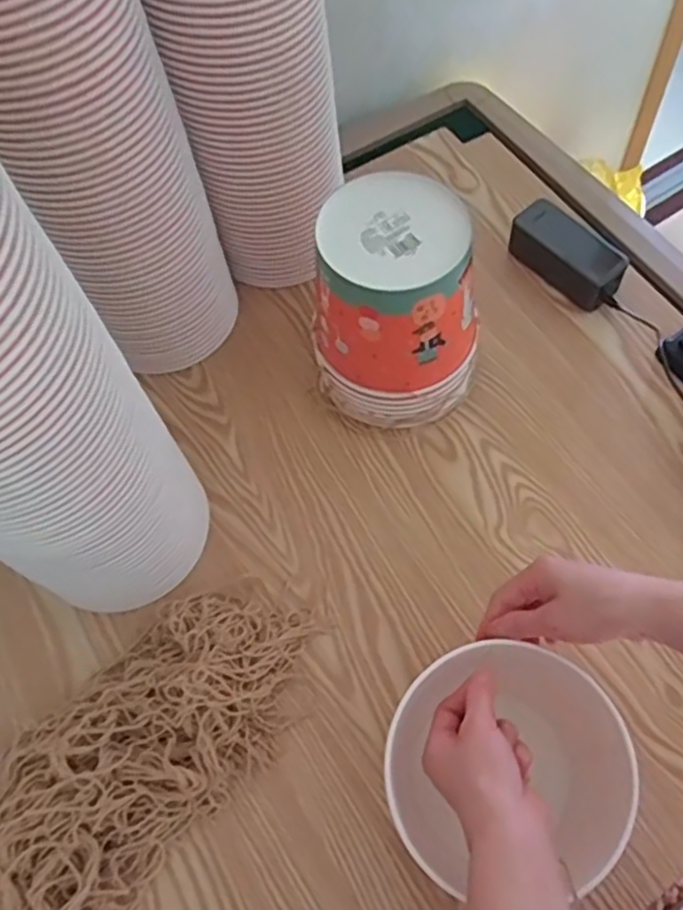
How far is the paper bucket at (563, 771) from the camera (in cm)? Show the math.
Edge pixels: (464, 645), (464, 899)
True size ≈ 19.0 cm
Size in the image = 899 - 645 = 254 px
Focal length ≈ 700 px
Distance from the camera = focal length * true size / size in the image = 700 * 19.0 / 254 = 52.4 cm
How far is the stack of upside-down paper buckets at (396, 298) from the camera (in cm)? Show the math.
Edge pixels: (396, 171), (395, 427)
True size ≈ 24.4 cm
Size in the image = sqrt((396 - 395)^2 + (427 - 171)^2) = 256 px
Distance from the camera = focal length * true size / size in the image = 700 * 24.4 / 256 = 66.7 cm
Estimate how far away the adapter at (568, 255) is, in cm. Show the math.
Edge pixels: (516, 216), (615, 292)
True size ≈ 13.9 cm
Size in the image = sqrt((615 - 516)^2 + (292 - 216)^2) = 125 px
Distance from the camera = focal length * true size / size in the image = 700 * 13.9 / 125 = 77.8 cm
